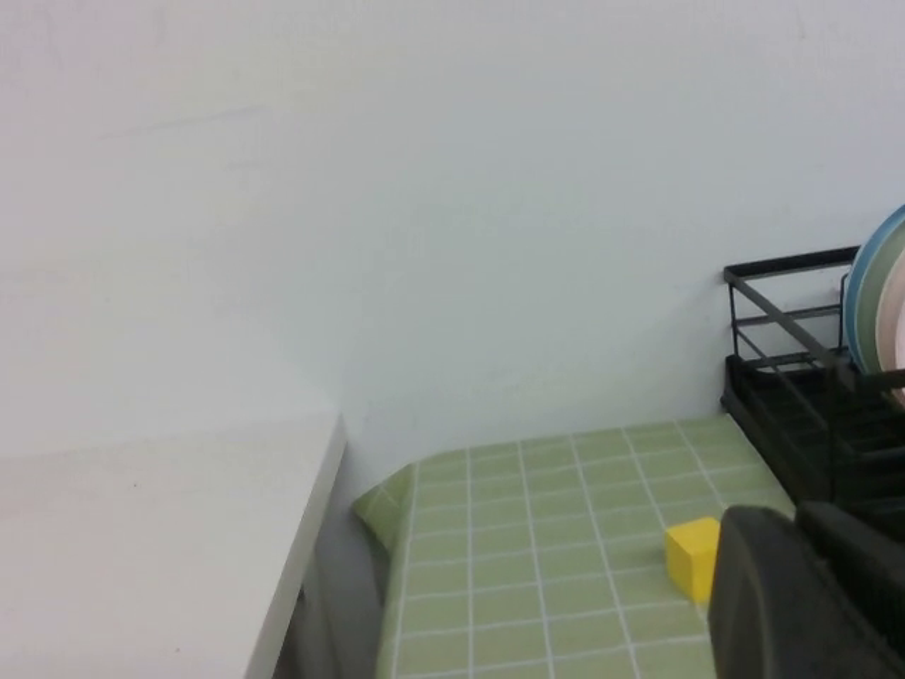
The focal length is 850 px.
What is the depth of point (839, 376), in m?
0.556
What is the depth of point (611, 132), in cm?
75.7
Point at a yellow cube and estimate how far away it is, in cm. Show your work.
Location: (692, 556)
Edges: (692, 521), (692, 601)
Size in the image = 601 − 521 = 80 px
True size ≈ 5.3 cm
Depth = focal length × true size ÷ size in the image = 850 × 5.3 ÷ 80 = 56.3 cm
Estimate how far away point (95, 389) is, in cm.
87.1
